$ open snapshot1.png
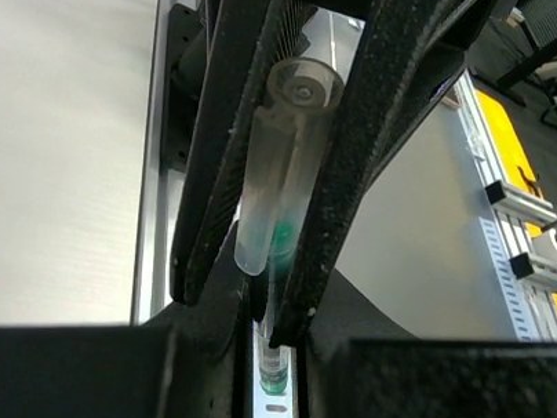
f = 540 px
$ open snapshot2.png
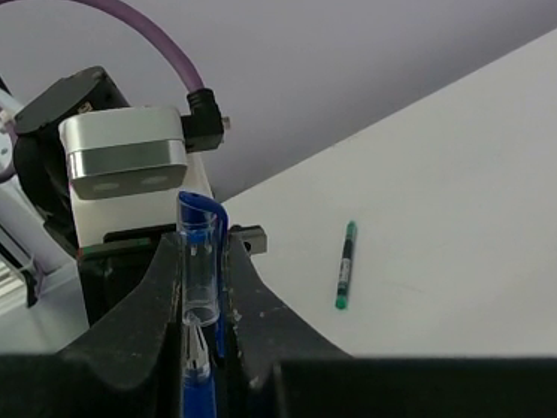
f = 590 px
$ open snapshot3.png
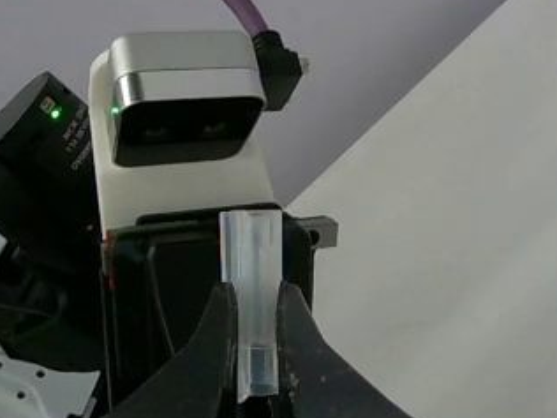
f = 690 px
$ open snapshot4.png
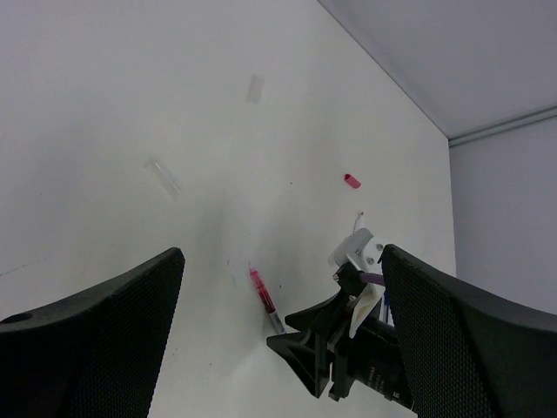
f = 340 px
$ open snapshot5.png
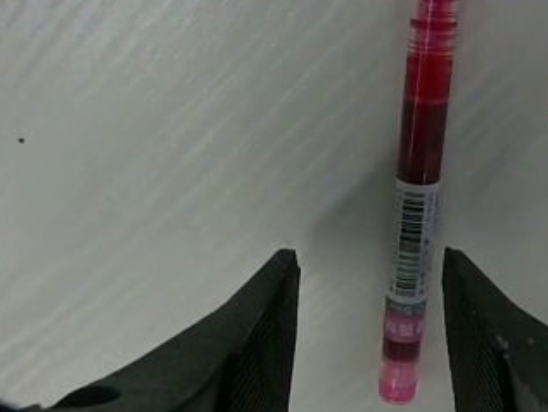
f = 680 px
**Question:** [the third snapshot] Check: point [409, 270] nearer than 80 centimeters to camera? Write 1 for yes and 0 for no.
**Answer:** 1

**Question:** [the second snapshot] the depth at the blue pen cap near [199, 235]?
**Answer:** 13.8 centimeters

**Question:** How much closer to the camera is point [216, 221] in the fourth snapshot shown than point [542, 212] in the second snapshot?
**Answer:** 21.3 centimeters

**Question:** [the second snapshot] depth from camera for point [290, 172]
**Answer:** 79.3 centimeters

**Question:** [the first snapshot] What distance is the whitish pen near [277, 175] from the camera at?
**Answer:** 8.2 centimeters

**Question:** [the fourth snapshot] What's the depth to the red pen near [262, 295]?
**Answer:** 38.9 centimeters

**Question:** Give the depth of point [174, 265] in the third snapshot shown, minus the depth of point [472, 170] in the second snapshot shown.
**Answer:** -45.9 centimeters

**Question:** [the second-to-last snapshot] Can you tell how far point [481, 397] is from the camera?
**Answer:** 7.4 centimeters

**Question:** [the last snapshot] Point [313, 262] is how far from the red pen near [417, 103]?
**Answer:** 4.7 centimeters

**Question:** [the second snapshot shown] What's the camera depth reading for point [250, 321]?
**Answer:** 9.2 centimeters

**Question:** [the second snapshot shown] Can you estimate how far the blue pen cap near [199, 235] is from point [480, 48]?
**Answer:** 78.5 centimeters

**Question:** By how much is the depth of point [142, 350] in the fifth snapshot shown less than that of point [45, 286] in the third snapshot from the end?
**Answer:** 13.9 centimeters

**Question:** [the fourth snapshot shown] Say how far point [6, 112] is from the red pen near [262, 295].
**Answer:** 28.5 centimeters

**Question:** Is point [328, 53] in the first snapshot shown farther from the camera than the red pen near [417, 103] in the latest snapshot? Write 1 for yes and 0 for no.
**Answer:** 1

